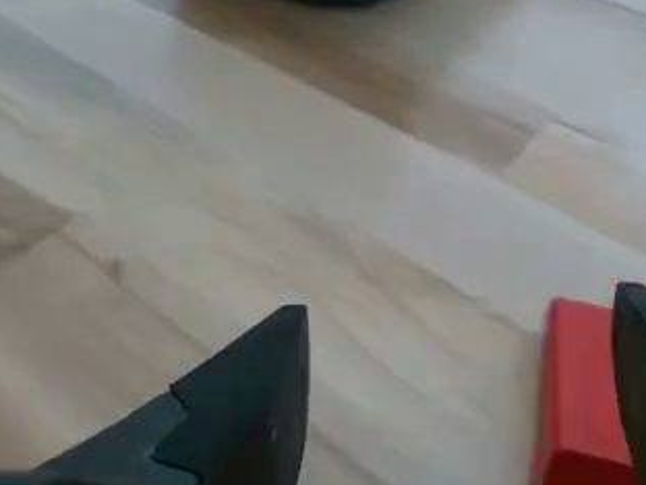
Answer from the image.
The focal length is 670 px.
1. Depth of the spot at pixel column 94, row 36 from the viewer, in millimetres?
265
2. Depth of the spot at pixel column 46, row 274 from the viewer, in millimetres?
183
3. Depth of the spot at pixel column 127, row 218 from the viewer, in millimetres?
196
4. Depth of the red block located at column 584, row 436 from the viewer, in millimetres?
123
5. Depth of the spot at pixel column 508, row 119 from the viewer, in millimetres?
224
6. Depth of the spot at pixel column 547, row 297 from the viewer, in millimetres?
172
